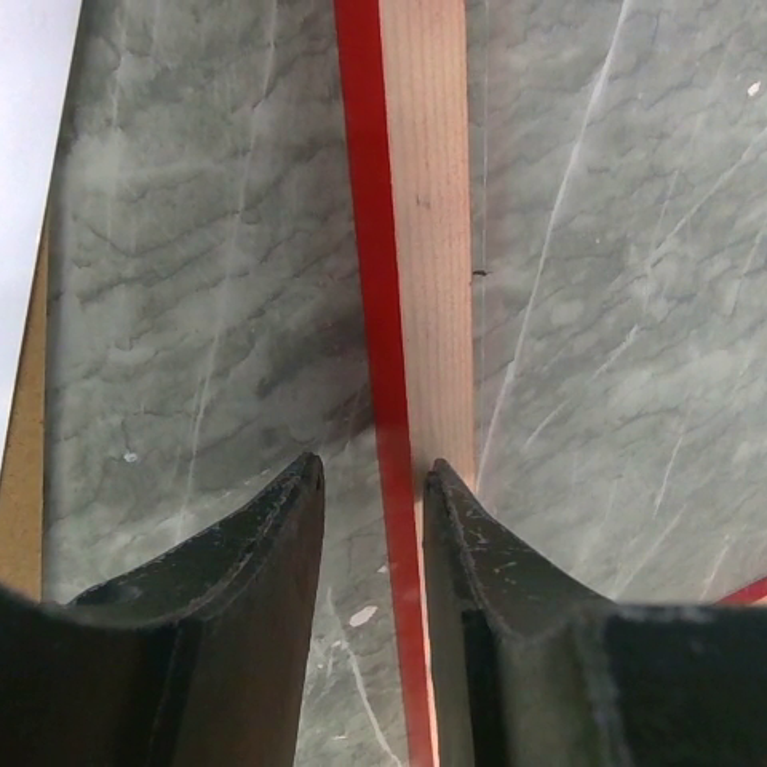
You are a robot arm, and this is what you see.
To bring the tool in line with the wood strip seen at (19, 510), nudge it left.
